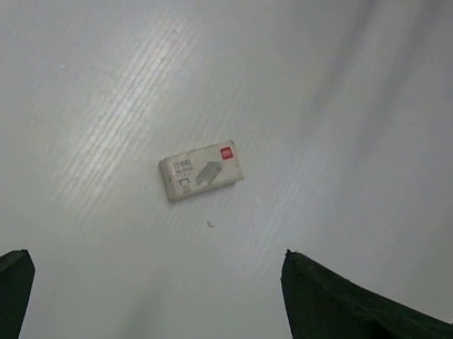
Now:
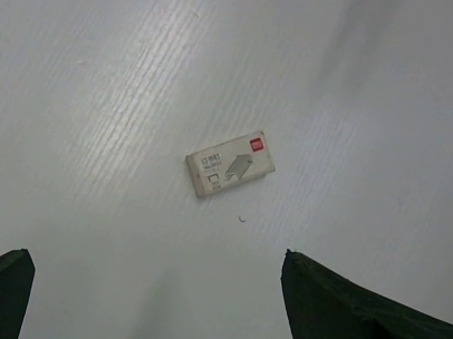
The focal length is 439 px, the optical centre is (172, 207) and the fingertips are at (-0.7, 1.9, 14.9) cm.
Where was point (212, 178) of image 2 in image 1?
[183, 183]
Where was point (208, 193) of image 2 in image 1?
[178, 197]
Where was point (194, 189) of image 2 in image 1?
[166, 192]
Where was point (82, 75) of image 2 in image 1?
[63, 79]
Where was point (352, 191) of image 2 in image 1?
[316, 202]
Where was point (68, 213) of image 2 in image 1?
[43, 211]
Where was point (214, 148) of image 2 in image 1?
[186, 154]
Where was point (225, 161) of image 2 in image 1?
[196, 166]
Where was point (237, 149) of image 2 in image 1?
[208, 156]
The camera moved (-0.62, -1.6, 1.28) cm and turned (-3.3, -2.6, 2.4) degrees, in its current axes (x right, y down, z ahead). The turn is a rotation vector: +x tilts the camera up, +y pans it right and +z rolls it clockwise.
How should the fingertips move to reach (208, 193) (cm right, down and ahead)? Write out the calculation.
Same point in image 1: (178, 197)
Lens distortion: small
Corrected for the turn = (178, 197) rotated by (3.3, 2.6, -2.4) degrees = (197, 171)
Parallax in y = 171 - 193 = -22 px
Pixels from centre = 171 - 207 = -36 px
Depth = (focal length * move down - pixels from centre * move ahead) / parallax = (439 * (-1.6) - (-36) * 1.28) / (-22) = (-702.4 - (-46.08)) / (-22) = -656.32 / (-22) = 29.8 cm
Right of the camera = (x - centre x) * depth / focal length = (208 - 172) * 29.8 / 439 = 2.4 cm
Down from the camera = (y - centre y) * depth / focal length = (193 - 207) * 29.8 / 439 = -1.0 cm
Offset = (right, down, depth) - fingertips = (2.4, -1.0, 29.8) - (-0.7, 1.9, 14.9) = (3.1, -2.9, 14.9) cm
Is that point where the fingertips would close? no
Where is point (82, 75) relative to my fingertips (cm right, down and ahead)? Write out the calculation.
Same point in image 1: (63, 79)
Lens distortion: small
Corrected for the turn = (63, 79) rotated by (3.3, 2.6, -2.4) degrees = (76, 57)
Parallax in y = 57 - 75 = -18 px
Pixels from centre = 57 - 207 = -150 px
Depth = (focal length * move down - pixels from centre * move ahead) / parallax = (439 * (-1.6) - (-150) * 1.28) / (-18) = (-702.4 - (-192)) / (-18) = -510.4 / (-18) = 28.4 cm
Right of the camera = (x - centre x) * depth / focal length = (82 - 172) * 28.4 / 439 = -5.8 cm
Down from the camera = (y - centre y) * depth / focal length = (75 - 207) * 28.4 / 439 = -8.5 cm
Offset = (right, down, depth) - fingertips = (-5.8, -8.5, 28.4) - (-0.7, 1.9, 14.9) = (-5.1, -10.4, 13.5) cm
Is that point where the fingertips would close? no
